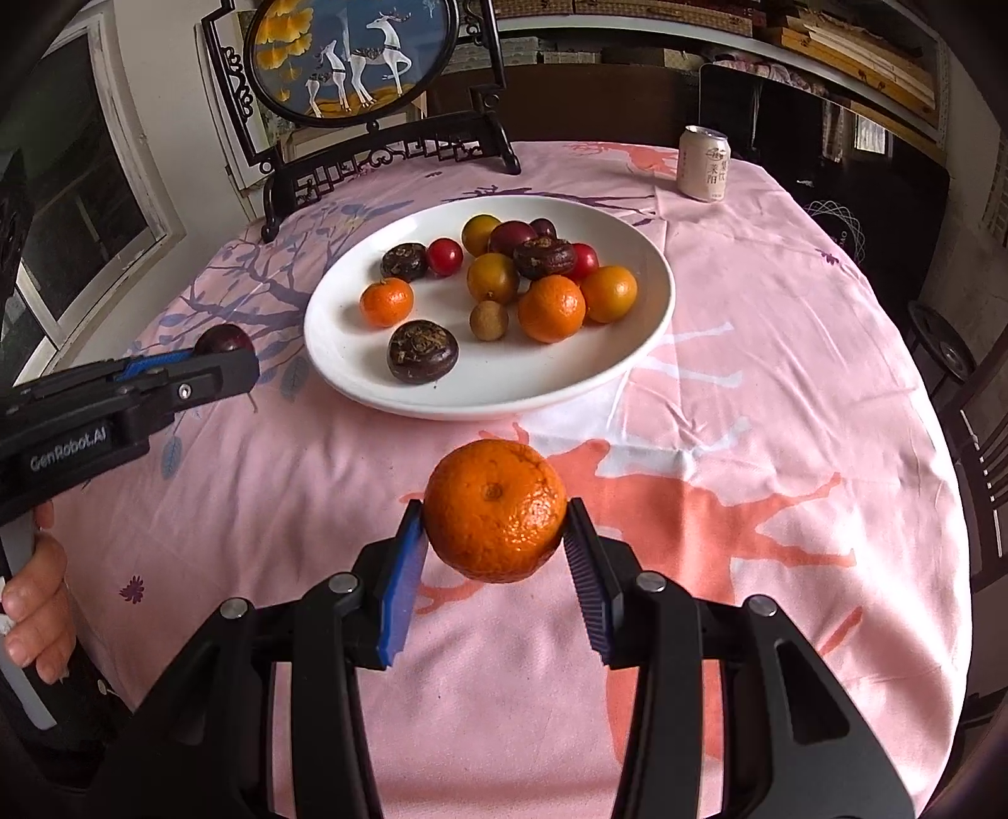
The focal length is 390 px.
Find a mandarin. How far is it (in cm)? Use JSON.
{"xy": [495, 501], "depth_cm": 10.4}
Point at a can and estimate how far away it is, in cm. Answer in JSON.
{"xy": [705, 152], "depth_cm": 32.1}
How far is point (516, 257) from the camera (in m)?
0.235
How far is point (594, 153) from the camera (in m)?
0.498
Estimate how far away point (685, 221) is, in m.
0.312
